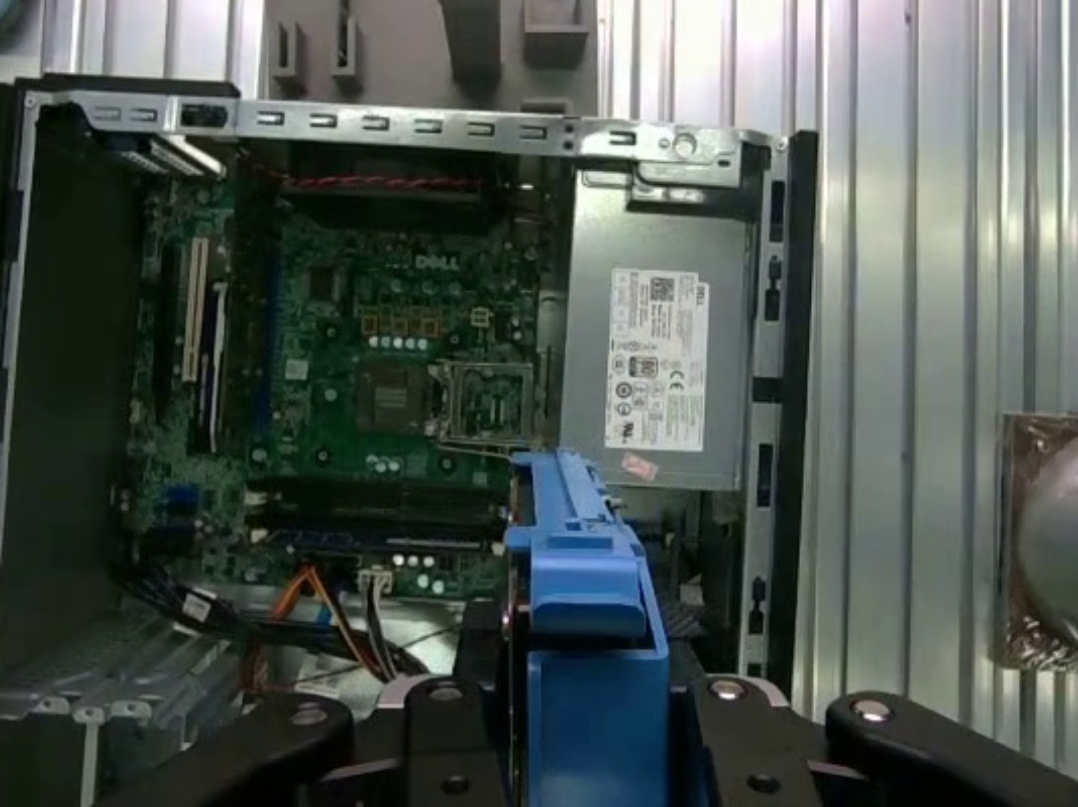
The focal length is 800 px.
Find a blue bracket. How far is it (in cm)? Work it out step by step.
Location: (598, 646)
Edges: (531, 634), (660, 623)
Size in the image = √((660 − 531)² + (634 − 623)²) = 129 px
Real size ≈ 2.1 cm
Depth = focal length × real size / size in the image = 800 × 2.1 / 129 = 13.0 cm
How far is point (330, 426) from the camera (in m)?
0.48
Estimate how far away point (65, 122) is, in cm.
35.6
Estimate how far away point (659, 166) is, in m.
0.34
